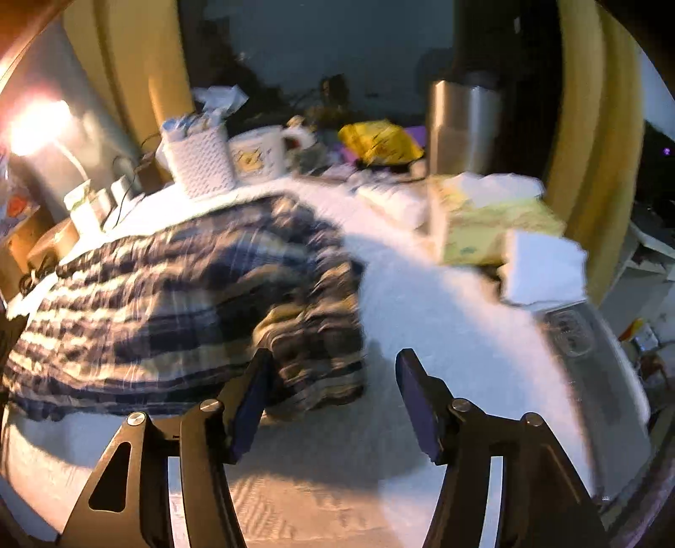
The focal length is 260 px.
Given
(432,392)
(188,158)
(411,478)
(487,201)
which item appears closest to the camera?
(432,392)

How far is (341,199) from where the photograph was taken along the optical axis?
0.316 meters

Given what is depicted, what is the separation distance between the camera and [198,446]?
0.179 ft

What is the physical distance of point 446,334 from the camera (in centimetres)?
16.8

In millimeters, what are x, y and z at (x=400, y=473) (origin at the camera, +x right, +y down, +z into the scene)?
(35, 99, 110)

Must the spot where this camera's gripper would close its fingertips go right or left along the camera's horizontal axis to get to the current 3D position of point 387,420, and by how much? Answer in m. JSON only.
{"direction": "right", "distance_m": 0.029}

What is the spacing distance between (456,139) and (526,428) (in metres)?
0.268

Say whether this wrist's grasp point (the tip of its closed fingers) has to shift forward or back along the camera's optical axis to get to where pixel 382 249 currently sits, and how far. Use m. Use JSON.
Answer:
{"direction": "forward", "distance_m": 0.109}

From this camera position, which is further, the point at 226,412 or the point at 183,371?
the point at 183,371

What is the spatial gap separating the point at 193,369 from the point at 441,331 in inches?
6.18

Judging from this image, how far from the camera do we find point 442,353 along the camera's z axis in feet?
0.520

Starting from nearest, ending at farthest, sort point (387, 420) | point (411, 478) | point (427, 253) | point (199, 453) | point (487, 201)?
point (199, 453) → point (411, 478) → point (387, 420) → point (487, 201) → point (427, 253)

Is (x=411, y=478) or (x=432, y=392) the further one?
(x=411, y=478)

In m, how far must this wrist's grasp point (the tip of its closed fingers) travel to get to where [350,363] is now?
0.014

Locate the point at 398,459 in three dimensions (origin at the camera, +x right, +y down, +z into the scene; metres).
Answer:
(0.034, 0.093, 0.116)

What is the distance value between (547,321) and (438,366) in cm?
10.3

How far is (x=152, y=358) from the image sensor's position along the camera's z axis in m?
0.104

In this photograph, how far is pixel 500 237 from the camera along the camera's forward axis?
179mm

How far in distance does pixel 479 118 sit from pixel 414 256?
6.49 inches

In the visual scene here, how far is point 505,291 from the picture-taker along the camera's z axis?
0.541 feet

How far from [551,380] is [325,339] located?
0.528 feet

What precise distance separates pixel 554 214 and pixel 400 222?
0.161 metres

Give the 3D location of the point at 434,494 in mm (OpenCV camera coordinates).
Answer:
(52, 109, 98)

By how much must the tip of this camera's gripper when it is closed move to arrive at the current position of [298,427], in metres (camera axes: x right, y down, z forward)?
(-0.023, 0.044, 0.006)

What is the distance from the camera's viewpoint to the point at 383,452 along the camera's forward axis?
0.120m

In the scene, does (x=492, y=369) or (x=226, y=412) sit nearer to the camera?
(x=226, y=412)

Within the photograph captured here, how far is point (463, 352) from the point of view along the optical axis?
0.514ft
